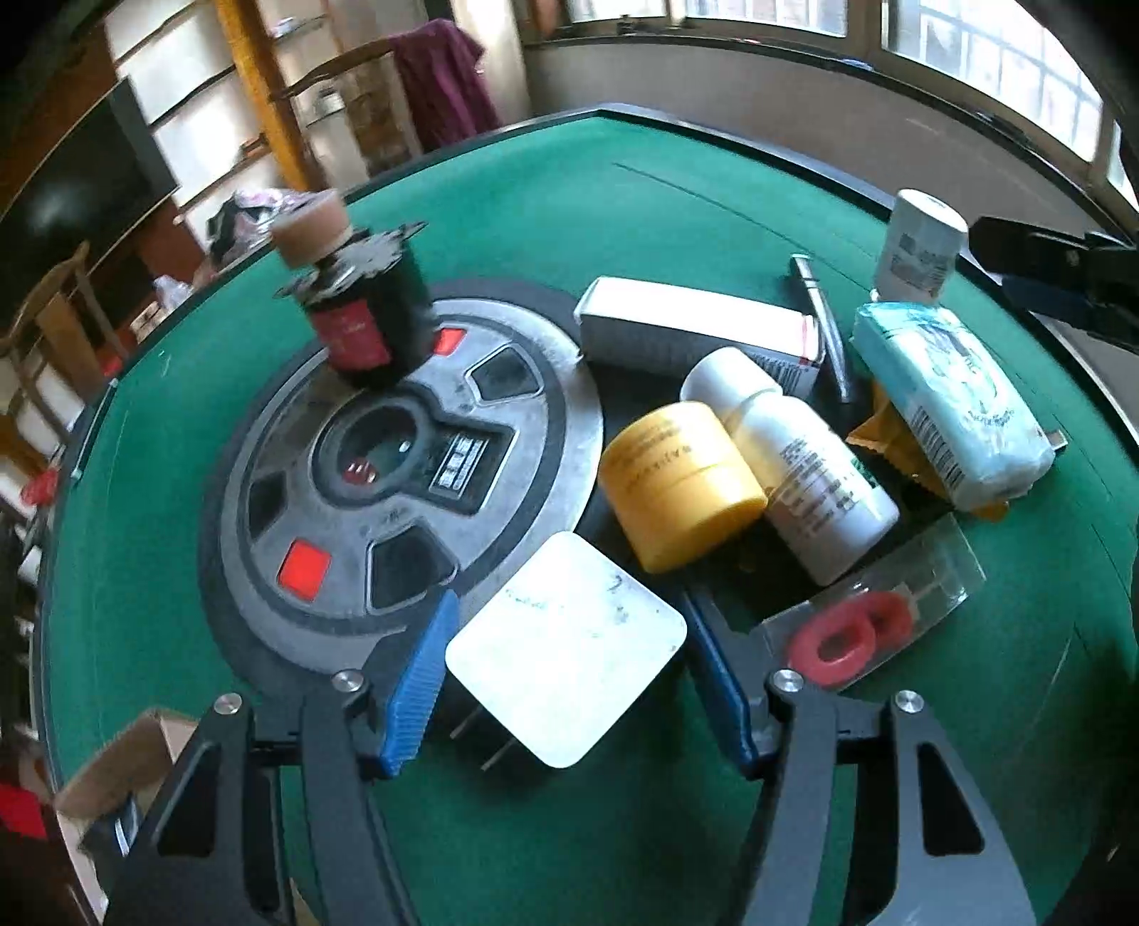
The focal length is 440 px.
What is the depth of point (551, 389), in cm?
17.7
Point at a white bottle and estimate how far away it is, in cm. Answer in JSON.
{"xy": [798, 463], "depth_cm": 10.8}
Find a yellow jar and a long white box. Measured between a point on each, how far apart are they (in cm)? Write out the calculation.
Yellow jar: at (680, 484), depth ≈ 10.6 cm
Long white box: at (698, 335), depth ≈ 14.8 cm
Gap across the image ≈ 5.7 cm
Depth gap = 14.8 - 10.6 = 4.2 cm
Distance = √(gap across the image² + depth gap²) = √(5.7² + 4.2²) = 7.1 cm
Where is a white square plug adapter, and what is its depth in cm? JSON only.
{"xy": [567, 659], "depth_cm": 9.6}
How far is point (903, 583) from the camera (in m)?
0.105
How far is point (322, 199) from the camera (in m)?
0.127
